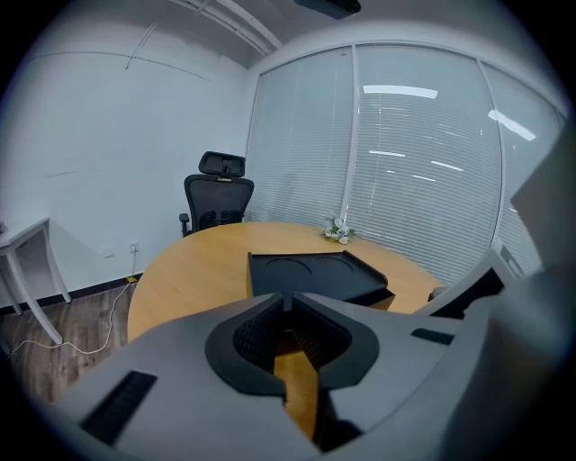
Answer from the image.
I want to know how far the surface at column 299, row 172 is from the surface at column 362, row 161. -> 47.1 cm
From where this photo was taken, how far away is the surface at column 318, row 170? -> 94.0 cm
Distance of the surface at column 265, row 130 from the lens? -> 113.4 cm
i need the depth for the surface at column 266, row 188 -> 122.6 cm
